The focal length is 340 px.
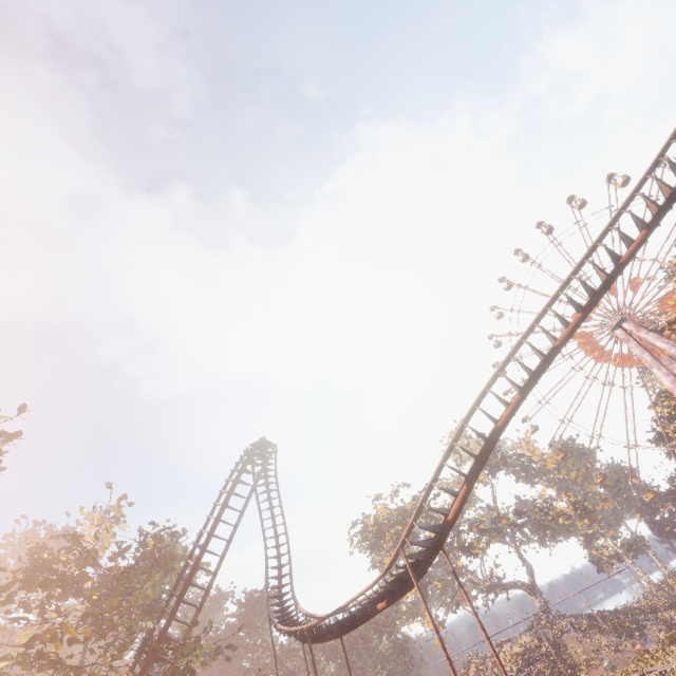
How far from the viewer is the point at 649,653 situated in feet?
105

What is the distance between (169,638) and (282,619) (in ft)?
29.5

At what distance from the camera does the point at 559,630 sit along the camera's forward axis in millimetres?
42844

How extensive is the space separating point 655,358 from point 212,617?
9893cm

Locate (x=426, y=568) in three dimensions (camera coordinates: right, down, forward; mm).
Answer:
(3951, 10338, 15141)

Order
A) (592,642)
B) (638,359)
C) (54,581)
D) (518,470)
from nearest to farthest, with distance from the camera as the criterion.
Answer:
(54,581) → (592,642) → (638,359) → (518,470)

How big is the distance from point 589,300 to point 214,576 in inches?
1015

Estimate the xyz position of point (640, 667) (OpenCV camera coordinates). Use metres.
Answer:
(26.52, 28.84, 29.62)

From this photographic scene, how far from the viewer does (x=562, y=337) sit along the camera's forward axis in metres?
14.9

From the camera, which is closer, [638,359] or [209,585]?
[209,585]

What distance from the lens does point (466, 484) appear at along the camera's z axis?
46.9 feet

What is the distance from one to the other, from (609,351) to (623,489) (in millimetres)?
35061

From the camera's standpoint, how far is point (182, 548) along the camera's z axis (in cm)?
2725

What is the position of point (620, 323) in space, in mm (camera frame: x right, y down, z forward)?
(37748, -1905, 45156)

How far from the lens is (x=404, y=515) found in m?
49.5

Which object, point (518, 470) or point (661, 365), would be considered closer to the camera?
point (661, 365)

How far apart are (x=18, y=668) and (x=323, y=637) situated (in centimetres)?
5865

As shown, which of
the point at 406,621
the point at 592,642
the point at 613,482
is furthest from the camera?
the point at 406,621

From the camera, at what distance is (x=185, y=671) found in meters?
21.4

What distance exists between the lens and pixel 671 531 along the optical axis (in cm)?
5934

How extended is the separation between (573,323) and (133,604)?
28608 mm

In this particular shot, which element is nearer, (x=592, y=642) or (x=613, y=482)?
(x=592, y=642)

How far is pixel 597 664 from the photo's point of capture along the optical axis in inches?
1463
